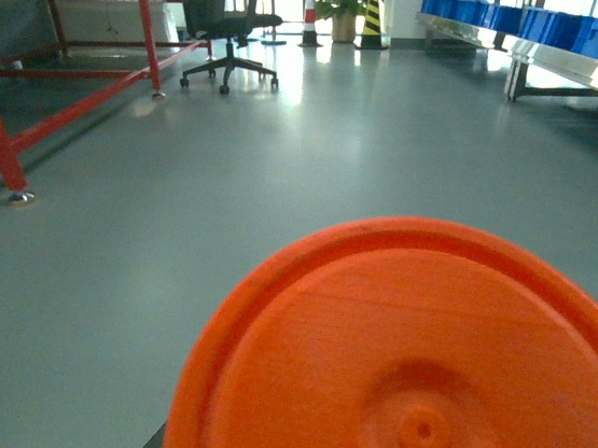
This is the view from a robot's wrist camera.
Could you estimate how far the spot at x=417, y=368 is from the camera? 0.074 m
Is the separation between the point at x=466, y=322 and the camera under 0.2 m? Yes
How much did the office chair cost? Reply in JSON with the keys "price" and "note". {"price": null, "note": "The photo doesn't show what the chair cost."}
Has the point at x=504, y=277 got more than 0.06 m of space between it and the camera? Yes
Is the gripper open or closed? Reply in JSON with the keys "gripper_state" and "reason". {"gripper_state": "unknown", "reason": "No gripper fingers can be clearly made out in the photo."}
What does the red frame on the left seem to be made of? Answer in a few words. Painted metal, it seems.
